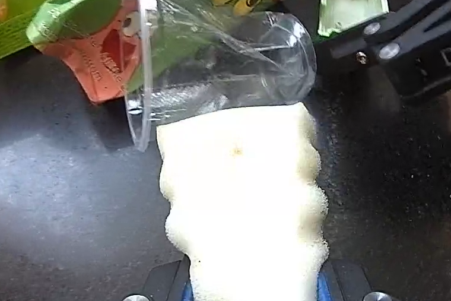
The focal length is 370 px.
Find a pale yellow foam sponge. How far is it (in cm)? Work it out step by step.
Pixel: (245, 205)
Edge pixels: (182, 253), (322, 228)
Size in the image = sqrt((322 - 182)^2 + (253 - 228)^2) = 142 px
Actual size ≈ 3.9 cm
Depth = focal length * actual size / size in the image = 370 * 3.9 / 142 = 10.2 cm
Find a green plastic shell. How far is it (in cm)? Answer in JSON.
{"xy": [352, 3], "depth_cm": 18.3}
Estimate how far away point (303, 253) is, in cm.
9.4
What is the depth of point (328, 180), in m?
0.154
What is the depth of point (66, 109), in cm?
17.8
